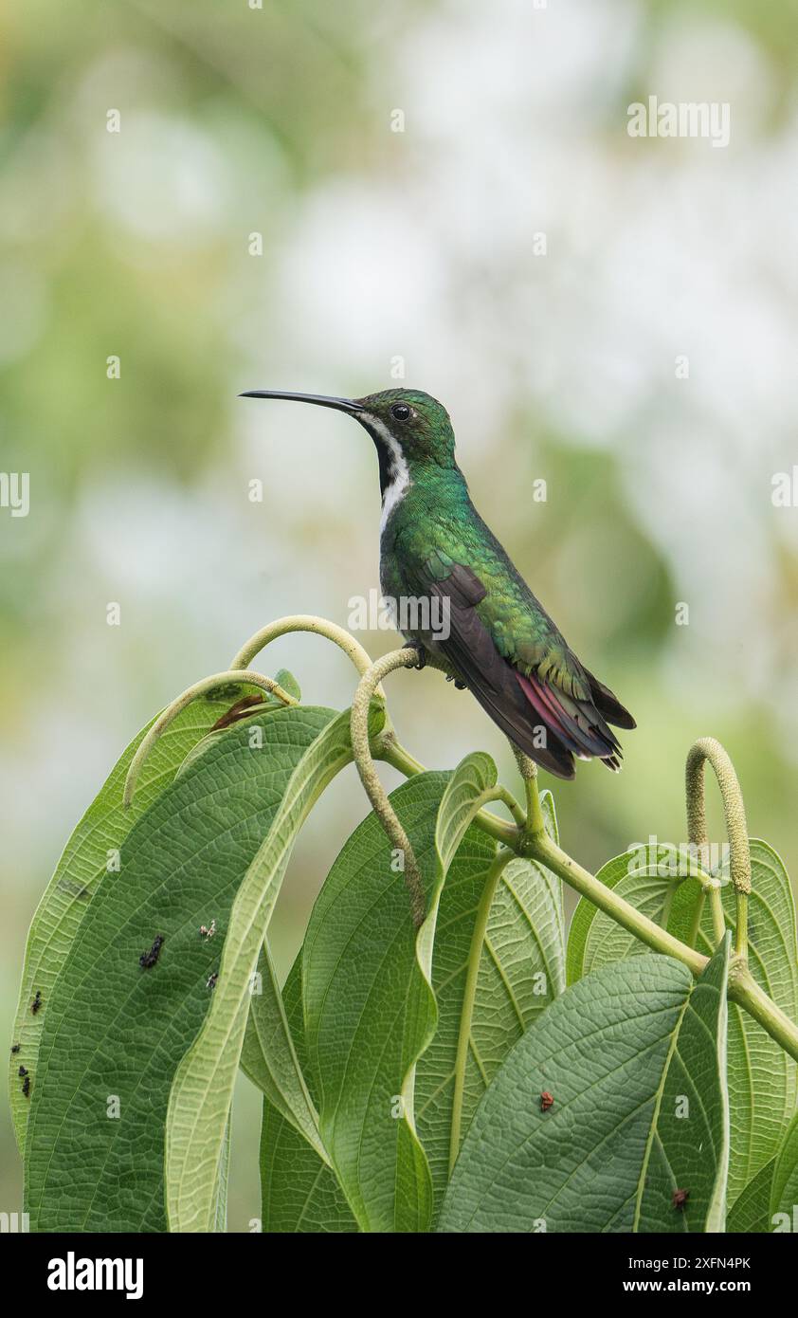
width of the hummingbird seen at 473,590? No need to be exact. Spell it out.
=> three centimetres
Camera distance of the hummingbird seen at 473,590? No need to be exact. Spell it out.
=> forty-eight centimetres
